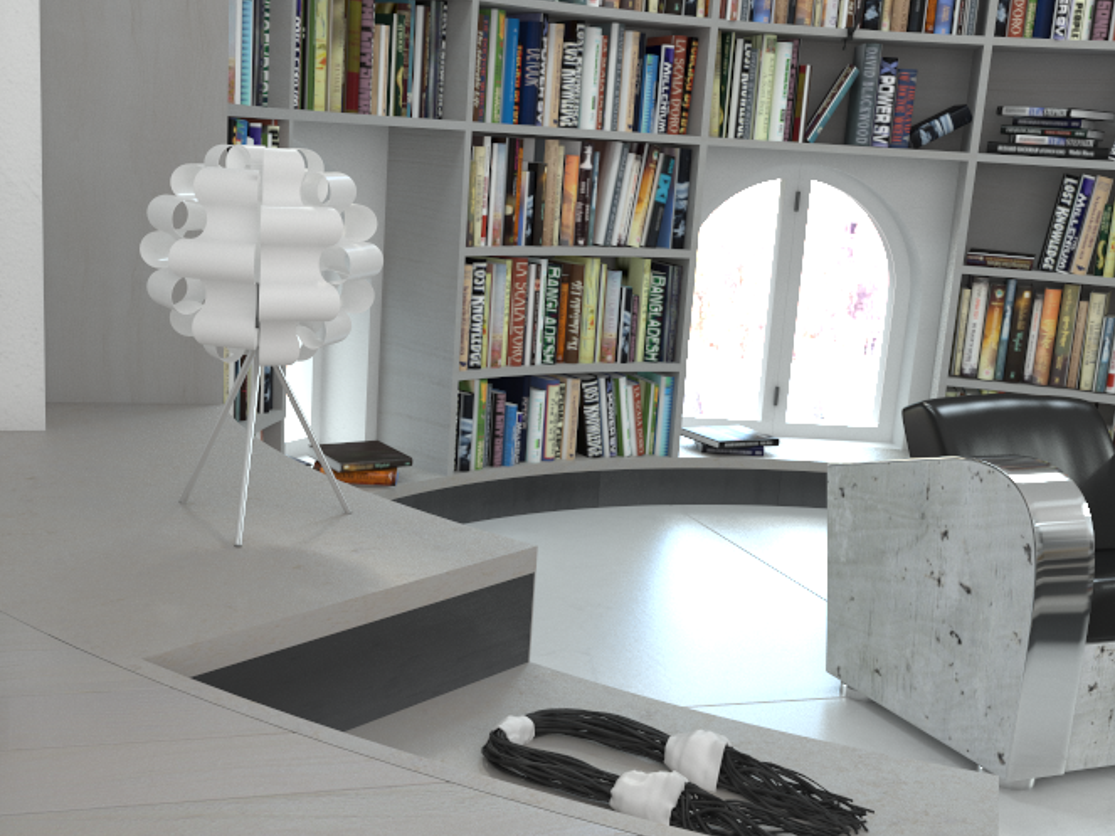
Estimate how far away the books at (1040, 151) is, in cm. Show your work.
Opposite edges: (986, 147), (1108, 154)
True span ≈ 42.2 cm
Apparent span = √((1108 − 986)² + (154 − 147)²) = 122 px
Focal length ≈ 1490 px
Depth = focal length × true span / apparent span = 1490 × 42.2 / 122 = 515.4 cm
